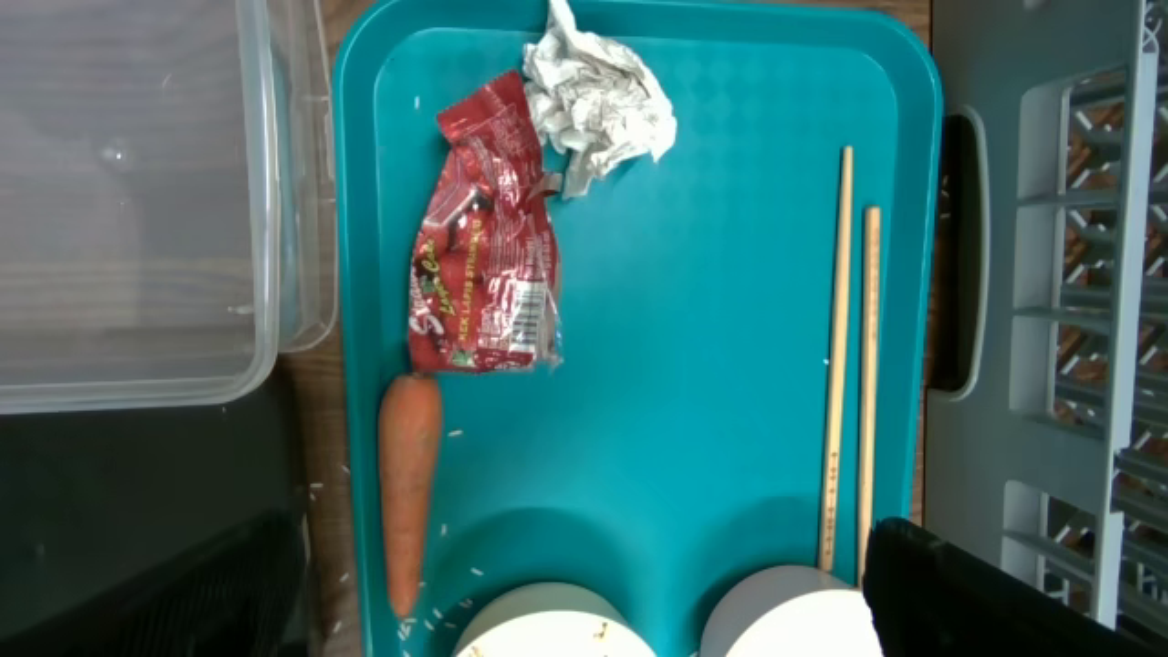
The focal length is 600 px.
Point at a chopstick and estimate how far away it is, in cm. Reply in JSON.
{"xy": [829, 504], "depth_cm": 34.3}
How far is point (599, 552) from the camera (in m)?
0.33
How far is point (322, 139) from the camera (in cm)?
27.4
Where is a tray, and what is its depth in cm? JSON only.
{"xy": [626, 484], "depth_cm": 32.6}
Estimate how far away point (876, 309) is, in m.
0.33
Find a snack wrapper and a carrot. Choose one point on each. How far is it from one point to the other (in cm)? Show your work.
Snack wrapper: pixel (484, 263), depth ~ 27.8 cm
Carrot: pixel (411, 404), depth ~ 27.7 cm
Gap across the image ~ 7.4 cm
Depth gap = 27.8 - 27.7 = 0.1 cm
Distance = sqrt(gap across the image**2 + depth gap**2) = sqrt(7.4**2 + 0.1**2) = 7.4 cm
